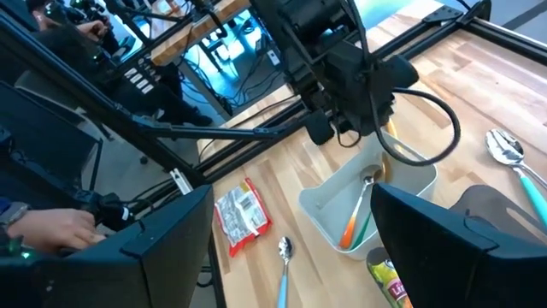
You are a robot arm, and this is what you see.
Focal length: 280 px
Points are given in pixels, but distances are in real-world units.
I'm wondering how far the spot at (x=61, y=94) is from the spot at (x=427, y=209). The estimated distance from the spot at (x=61, y=94) to the spot at (x=427, y=209) is 0.567 m.
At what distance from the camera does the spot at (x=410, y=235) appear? The estimated depth of the spot at (x=410, y=235) from the camera is 0.082 m.
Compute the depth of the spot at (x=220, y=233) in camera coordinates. From where the picture was taken, the spot at (x=220, y=233) is about 0.622 m away.
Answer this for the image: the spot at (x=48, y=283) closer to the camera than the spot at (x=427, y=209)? Yes.
